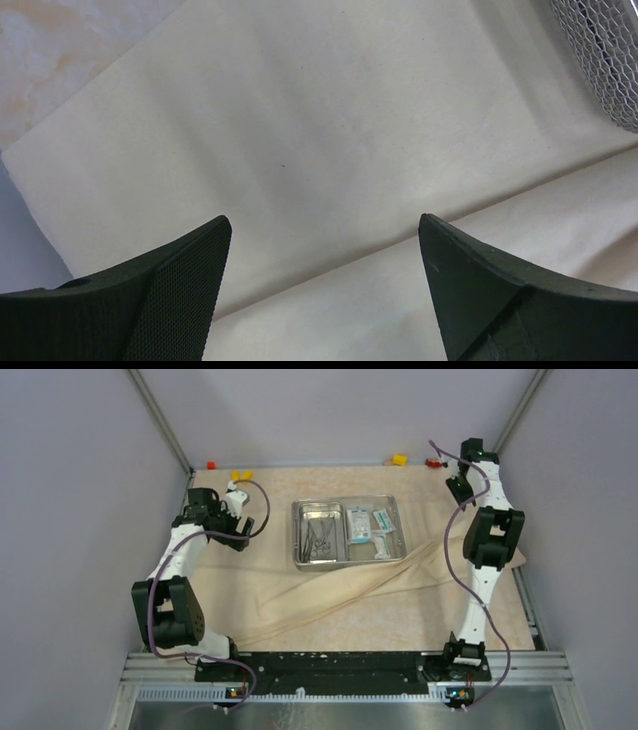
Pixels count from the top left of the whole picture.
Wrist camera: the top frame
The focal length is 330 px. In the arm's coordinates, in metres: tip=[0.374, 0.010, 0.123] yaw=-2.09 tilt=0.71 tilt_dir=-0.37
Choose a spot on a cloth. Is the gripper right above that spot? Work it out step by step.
Cloth: at (301, 113)
Where the gripper would land: (341, 184)
Gap right in the image ≈ -0.029 m
Gap up in the image ≈ 0.053 m
Image right, in the arm's axes = (cos(yaw), sin(yaw)) = (cos(-2.09), sin(-2.09)) = (-0.496, -0.868)
Image up, in the arm's axes = (-sin(yaw), cos(yaw)) = (0.868, -0.496)
Move = gap right * image right + gap up * image up = -0.029 * (-0.496, -0.868) + 0.053 * (0.868, -0.496) = (0.060, -0.001) m
Target = tip + move = (0.374, 0.010) + (0.060, -0.001) = (0.434, 0.009) m
Length of the move = sqrt(0.060^2 + (-0.001)^2) = 0.060 m
Lined up (within 0.02 m)? 0.060 >= 0.02, so no
